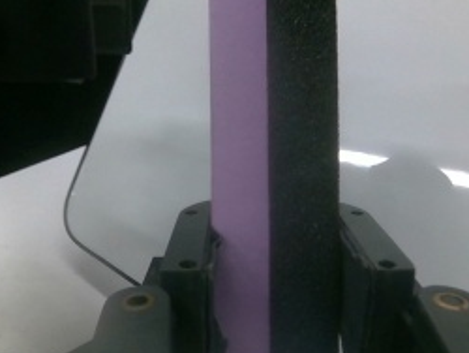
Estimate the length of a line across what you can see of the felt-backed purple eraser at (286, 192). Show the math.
Real size ≈ 2.3 cm
Edges: (213, 193), (337, 192)
Apparent size = √((337 − 213)² + (193 − 192)²) = 124 px
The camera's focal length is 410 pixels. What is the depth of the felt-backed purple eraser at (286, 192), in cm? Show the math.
Depth = focal length × real size / apparent size = 410 × 2.3 / 124 = 7.6 cm
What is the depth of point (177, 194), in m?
0.238
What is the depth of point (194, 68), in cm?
25.7
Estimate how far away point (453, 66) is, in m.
0.167
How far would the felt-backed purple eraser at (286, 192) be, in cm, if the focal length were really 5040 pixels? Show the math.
Depth = focal length × real size / apparent size = 5040 × 2.3 / 124 = 93.5 cm
